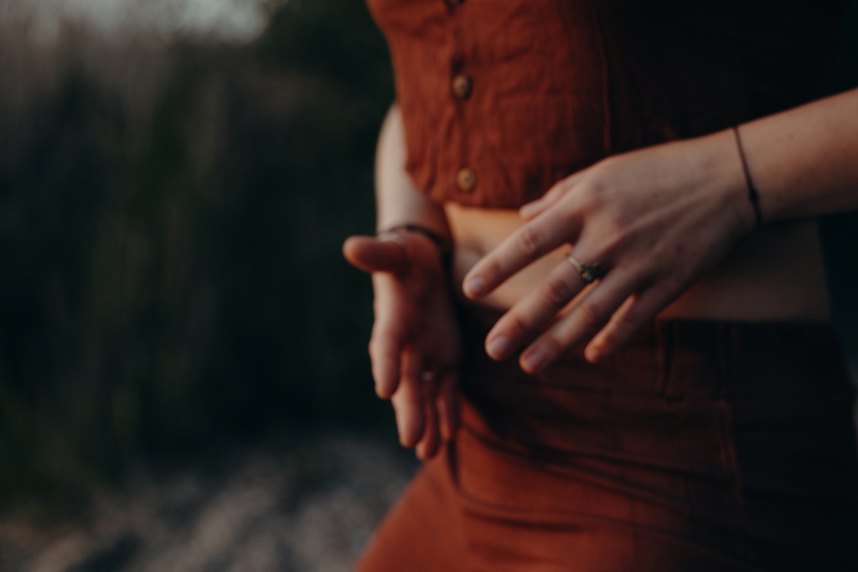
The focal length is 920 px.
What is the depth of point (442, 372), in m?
0.640
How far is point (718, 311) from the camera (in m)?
0.534
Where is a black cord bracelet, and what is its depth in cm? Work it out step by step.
Location: (749, 181)
Edges: (735, 126), (760, 225)
Size in pixels = √((760 − 735)² + (225 − 126)²) = 102 px
Real size ≈ 5.6 cm
Depth = focal length × real size ÷ size in pixels = 920 × 5.6 ÷ 102 = 50.5 cm
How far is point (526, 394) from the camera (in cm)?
59.2
